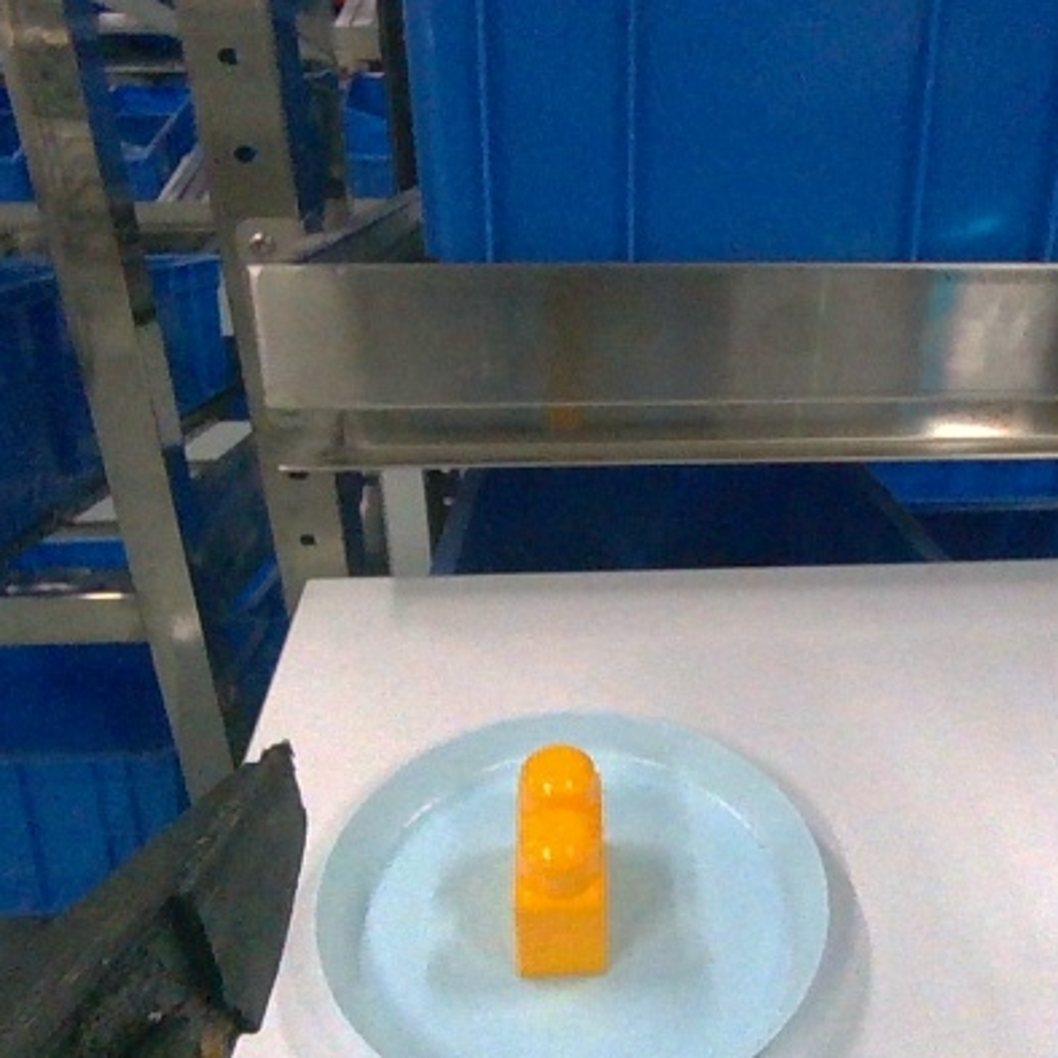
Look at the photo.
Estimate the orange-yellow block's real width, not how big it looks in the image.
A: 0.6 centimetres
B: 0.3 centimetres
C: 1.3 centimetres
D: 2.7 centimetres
D
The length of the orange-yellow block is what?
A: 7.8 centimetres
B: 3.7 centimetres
A
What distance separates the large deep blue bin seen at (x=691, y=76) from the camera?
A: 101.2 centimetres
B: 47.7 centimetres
B
